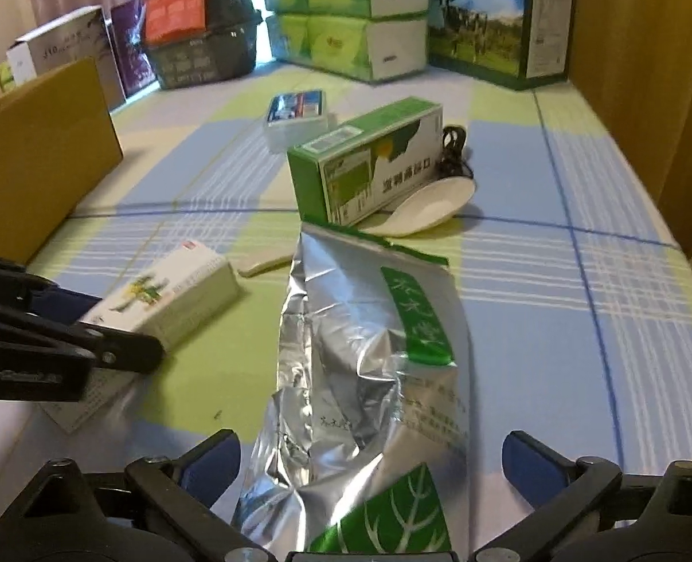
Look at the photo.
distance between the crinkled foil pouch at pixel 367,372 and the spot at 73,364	101 mm.
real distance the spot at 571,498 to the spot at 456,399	60 mm.
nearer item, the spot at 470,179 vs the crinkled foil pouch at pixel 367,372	The crinkled foil pouch at pixel 367,372.
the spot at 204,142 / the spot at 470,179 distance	271 mm.
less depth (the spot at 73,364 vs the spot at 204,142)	The spot at 73,364.
